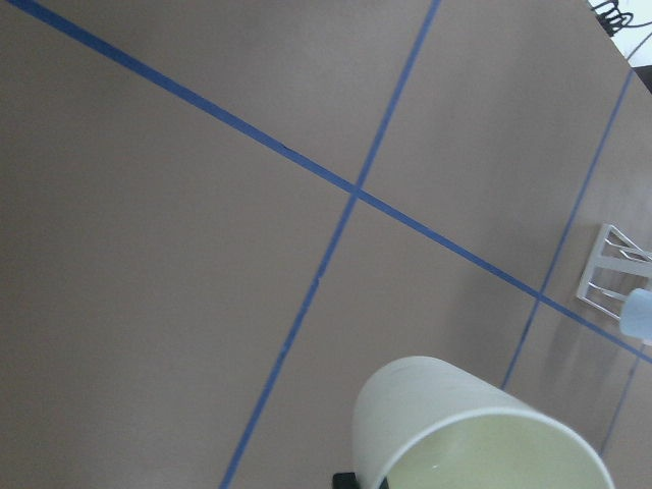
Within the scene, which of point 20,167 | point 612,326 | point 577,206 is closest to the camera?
point 20,167

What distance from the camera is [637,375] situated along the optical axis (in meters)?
0.871

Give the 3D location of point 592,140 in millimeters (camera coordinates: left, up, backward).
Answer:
(-392, 158, -698)

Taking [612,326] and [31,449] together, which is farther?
[612,326]

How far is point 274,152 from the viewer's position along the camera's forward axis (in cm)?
44.9

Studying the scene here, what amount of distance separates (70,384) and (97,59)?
0.856 feet

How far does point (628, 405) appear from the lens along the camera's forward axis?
871 millimetres

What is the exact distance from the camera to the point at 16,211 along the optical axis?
1.159ft

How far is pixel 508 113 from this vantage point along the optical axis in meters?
0.600

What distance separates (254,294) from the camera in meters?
0.460

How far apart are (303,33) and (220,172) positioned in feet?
0.507

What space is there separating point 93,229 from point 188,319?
11.3 centimetres

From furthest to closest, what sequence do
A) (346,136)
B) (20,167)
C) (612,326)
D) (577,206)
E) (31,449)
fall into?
(612,326)
(577,206)
(346,136)
(31,449)
(20,167)

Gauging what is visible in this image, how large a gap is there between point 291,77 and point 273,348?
265mm

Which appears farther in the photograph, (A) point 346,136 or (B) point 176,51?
(A) point 346,136

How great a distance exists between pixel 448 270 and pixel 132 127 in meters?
0.390

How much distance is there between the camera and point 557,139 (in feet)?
2.156

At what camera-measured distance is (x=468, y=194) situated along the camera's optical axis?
1.919 ft

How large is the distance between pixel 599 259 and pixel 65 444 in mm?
752

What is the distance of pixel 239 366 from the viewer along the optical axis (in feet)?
1.517

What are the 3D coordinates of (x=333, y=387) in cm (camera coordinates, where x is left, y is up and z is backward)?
(-0.8, -15.5, -52.4)

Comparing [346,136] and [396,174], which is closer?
[346,136]

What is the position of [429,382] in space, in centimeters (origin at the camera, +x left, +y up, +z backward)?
(-4.4, -5.8, -20.2)
